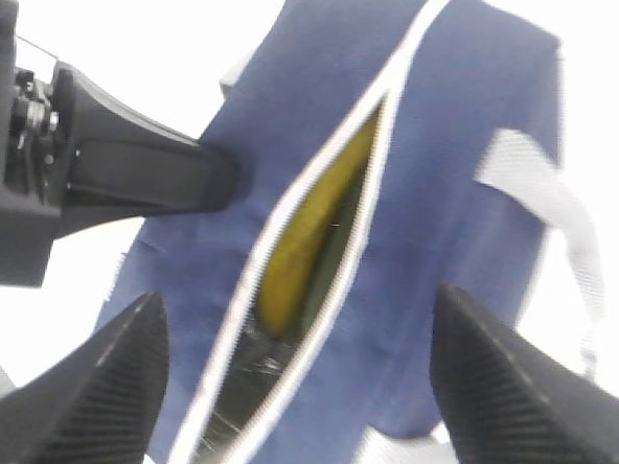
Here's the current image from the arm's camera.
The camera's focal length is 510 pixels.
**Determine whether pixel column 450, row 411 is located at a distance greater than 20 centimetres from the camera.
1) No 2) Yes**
1

